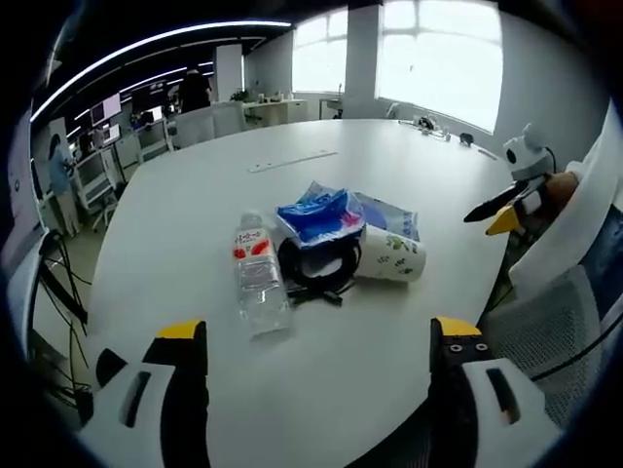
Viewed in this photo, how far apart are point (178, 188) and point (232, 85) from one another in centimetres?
579.8

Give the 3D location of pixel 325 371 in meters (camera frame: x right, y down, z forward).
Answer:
(0.007, 0.137, 0.168)

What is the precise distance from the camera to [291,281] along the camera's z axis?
243 millimetres

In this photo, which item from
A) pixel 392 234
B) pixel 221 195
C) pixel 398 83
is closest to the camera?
pixel 392 234

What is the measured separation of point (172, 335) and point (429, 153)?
0.96 metres

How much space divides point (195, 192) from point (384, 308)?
1.563 feet

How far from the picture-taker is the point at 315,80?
3193 millimetres

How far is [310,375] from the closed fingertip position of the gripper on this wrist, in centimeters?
9.8

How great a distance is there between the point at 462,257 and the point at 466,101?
2386 mm

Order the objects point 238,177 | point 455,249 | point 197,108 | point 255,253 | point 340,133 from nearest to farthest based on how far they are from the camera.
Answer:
point 255,253
point 455,249
point 238,177
point 340,133
point 197,108

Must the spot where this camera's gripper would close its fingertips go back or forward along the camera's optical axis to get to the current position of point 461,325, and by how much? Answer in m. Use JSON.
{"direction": "back", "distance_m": 0.040}

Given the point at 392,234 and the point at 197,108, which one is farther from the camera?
the point at 197,108

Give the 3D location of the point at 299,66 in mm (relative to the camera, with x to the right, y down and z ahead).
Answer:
(-407, -3515, 3314)

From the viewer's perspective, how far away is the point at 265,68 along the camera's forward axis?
4170 mm

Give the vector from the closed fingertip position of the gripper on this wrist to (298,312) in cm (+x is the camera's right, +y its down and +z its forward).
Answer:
(-2.0, 4.1, 9.7)

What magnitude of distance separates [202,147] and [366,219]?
0.82 meters

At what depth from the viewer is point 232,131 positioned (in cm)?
107.8

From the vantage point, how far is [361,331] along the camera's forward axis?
203 mm

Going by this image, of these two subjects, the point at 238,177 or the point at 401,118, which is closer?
the point at 238,177

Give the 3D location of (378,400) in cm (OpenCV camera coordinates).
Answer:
(5.7, 16.0, 14.1)

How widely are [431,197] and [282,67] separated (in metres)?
5.17

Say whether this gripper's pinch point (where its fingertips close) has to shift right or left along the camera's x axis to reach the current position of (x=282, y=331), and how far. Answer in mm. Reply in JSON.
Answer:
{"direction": "left", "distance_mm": 36}

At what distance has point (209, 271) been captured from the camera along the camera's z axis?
10.19 inches

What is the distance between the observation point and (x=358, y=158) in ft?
2.01

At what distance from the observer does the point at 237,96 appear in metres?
2.86

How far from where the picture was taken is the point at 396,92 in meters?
2.13

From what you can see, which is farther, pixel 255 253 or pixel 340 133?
pixel 340 133
